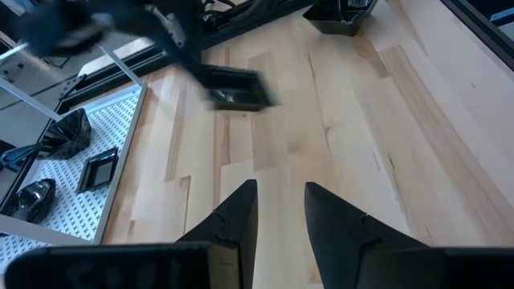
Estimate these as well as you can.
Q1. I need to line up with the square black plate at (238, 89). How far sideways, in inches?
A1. Just about 1.2 inches to the left.

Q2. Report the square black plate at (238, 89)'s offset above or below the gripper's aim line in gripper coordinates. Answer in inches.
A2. Shift 1.0 inches up.

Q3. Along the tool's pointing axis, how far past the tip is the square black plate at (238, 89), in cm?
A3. Close to 13.9 centimetres.

